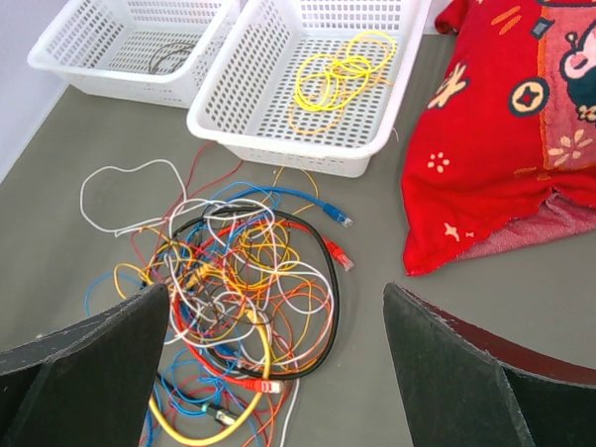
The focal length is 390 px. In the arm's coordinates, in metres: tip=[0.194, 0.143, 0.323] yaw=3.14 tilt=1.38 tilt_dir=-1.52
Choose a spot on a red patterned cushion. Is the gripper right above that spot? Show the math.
Red patterned cushion: at (504, 168)
Where the gripper would land: (347, 394)
Gap right in the picture ≈ 0.194 m
Gap up in the picture ≈ 0.216 m
Picture right, in the arm's axes = (cos(yaw), sin(yaw)) = (cos(3.14), sin(3.14)) = (-1.000, 0.002)
Picture up, in the arm's axes = (-sin(yaw), cos(yaw)) = (-0.002, -1.000)
Move = gap right × picture right + gap up × picture up = 0.194 × (-1.000, 0.002) + 0.216 × (-0.002, -1.000) = (-0.194, -0.216) m
Target = tip + move = (0.194, 0.143) + (-0.194, -0.216) = (0.000, -0.073) m
Distance to move = √((-0.194)² + (-0.216)²) = 0.290 m
Lined up (within 0.02 m)? 0.290 ≥ 0.02, so no
